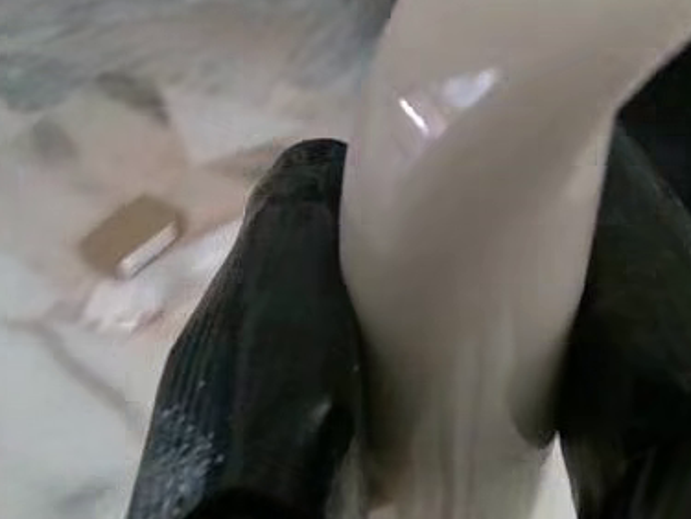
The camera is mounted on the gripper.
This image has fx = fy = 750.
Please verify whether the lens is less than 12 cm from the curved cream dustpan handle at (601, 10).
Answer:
yes
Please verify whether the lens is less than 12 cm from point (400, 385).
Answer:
yes
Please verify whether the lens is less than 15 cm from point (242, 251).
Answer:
yes
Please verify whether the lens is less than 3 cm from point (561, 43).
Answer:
no
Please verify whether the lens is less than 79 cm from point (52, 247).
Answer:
no
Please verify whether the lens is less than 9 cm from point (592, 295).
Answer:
yes
